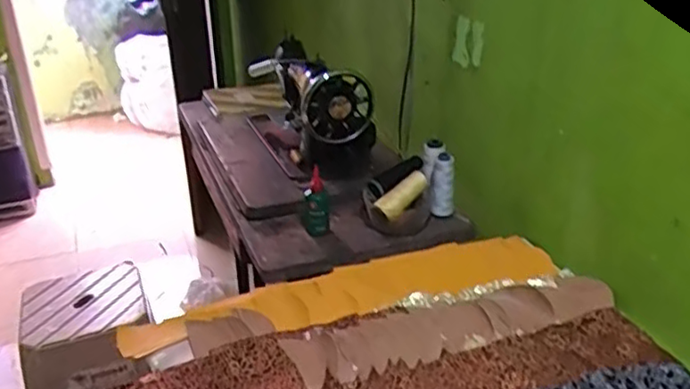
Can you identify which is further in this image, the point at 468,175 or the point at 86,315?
the point at 86,315

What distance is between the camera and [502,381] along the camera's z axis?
0.783 m

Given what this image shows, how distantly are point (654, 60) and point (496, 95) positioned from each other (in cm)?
34.5

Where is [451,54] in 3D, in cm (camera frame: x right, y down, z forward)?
(20.5, -26.9, 124.9)

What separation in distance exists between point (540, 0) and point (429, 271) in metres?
0.440

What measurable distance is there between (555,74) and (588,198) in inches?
7.53

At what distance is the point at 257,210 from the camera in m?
1.172

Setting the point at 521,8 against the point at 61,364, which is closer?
the point at 521,8

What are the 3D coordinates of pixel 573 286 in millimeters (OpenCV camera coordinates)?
(329, 133, 931)

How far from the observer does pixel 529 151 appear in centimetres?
103.6

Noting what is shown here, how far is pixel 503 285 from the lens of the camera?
942 millimetres

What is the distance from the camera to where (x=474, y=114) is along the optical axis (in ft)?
3.982

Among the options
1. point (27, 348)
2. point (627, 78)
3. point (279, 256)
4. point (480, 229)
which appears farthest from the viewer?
point (27, 348)

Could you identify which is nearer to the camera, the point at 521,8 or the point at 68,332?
the point at 521,8

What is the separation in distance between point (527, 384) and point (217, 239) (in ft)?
6.829

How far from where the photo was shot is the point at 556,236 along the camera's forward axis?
3.301 ft

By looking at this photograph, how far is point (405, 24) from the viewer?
1.482 m

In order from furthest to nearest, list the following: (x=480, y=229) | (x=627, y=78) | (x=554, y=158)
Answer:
(x=480, y=229) → (x=554, y=158) → (x=627, y=78)

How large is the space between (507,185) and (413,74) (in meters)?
0.380

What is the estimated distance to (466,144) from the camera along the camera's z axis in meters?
1.255

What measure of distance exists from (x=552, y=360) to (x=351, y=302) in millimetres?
281

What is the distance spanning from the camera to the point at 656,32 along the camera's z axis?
2.585ft

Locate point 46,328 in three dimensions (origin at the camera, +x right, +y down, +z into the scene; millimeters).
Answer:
(-695, 313, 1510)
